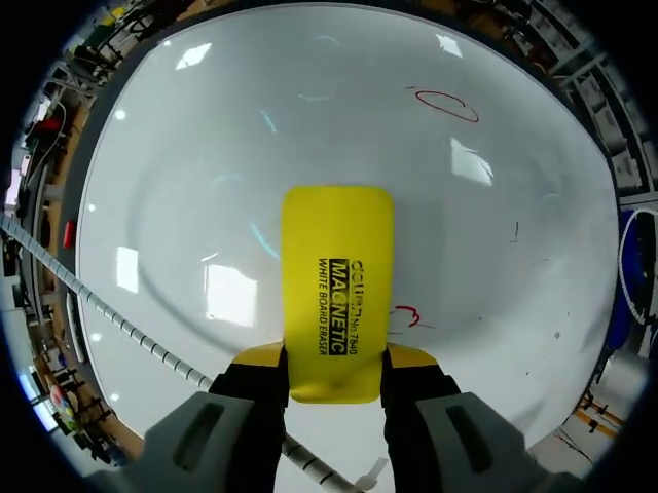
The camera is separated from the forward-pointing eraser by 85 millimetres.
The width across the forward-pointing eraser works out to 45 millimetres.
